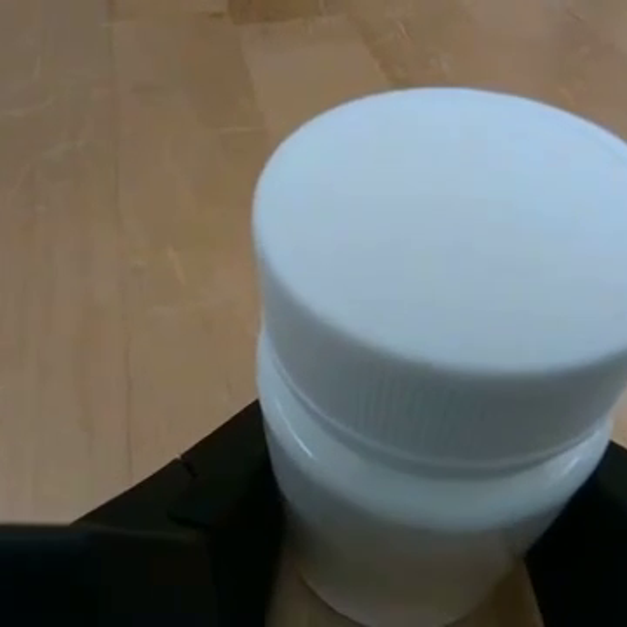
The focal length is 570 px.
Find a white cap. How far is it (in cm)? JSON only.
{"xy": [478, 244], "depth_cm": 5.1}
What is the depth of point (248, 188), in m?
0.165
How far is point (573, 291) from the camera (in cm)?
4.7
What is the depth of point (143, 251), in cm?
14.8
